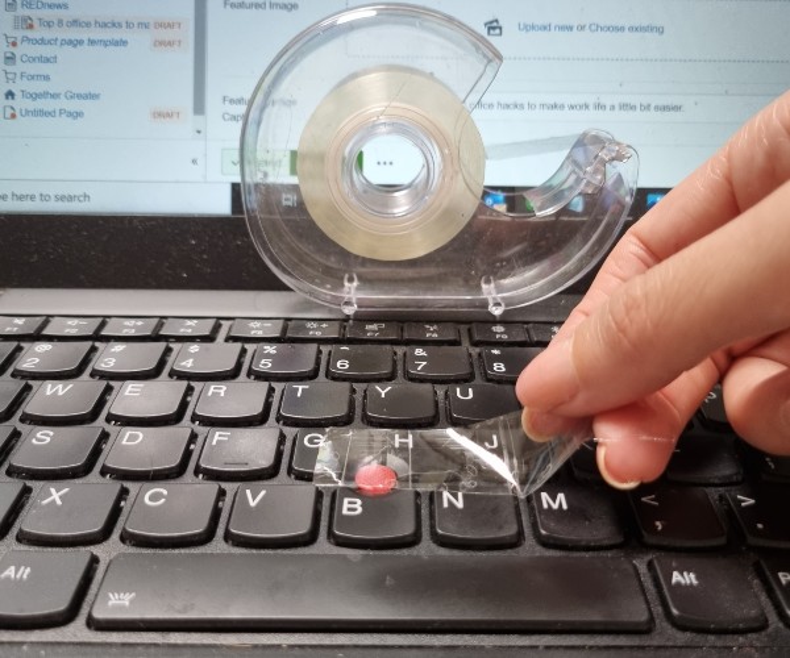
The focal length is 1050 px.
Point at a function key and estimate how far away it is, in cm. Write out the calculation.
Location: (73, 327)
Endpoints: (41, 332), (100, 324)
Span in pixels = sqrt((100 - 41)^2 + (332 - 324)^2) = 60 px
Actual span ≈ 1.5 cm
Distance = focal length * actual span / span in pixels = 1050 * 1.5 / 60 = 26.2 cm
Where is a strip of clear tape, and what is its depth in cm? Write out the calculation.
Location: (445, 457)
Endpoints: (316, 462), (666, 438)
Span in pixels = sqrt((666 - 316)^2 + (462 - 438)^2) = 351 px
Actual span ≈ 7.1 cm
Distance = focal length * actual span / span in pixels = 1050 * 7.1 / 351 = 21.2 cm
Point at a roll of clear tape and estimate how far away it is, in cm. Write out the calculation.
Location: (391, 204)
Endpoints: (387, 66), (395, 259)
Span in pixels = sqrt((395 - 387)^2 + (259 - 66)^2) = 193 px
Actual span ≈ 4.8 cm
Distance = focal length * actual span / span in pixels = 1050 * 4.8 / 193 = 26.1 cm
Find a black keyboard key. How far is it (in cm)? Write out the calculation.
Location: (370, 592)
Endpoints: (102, 592), (643, 596)
Span in pixels = sqrt((643 - 102)^2 + (596 - 592)^2) = 541 px
Actual span ≈ 9.4 cm
Distance = focal length * actual span / span in pixels = 1050 * 9.4 / 541 = 18.2 cm
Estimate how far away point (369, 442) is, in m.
0.22
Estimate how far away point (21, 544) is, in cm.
19.3
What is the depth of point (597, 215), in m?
0.27
